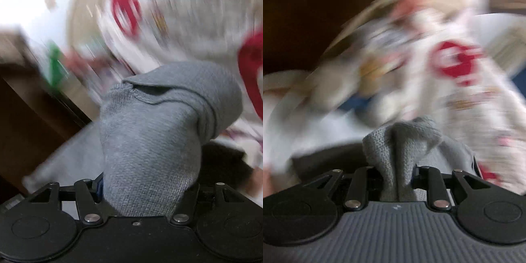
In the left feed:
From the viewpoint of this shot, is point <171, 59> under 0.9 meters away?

Yes

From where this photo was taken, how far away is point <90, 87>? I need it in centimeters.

Estimated at 58.6 centimeters.

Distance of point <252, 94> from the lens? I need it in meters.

Somewhere near 0.223 meters.

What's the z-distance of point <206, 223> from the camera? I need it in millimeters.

The camera is 47 millimeters from point <206, 223>.

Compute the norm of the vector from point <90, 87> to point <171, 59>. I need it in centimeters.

My estimate is 34.4 centimeters.

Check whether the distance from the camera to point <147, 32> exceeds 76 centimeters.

No

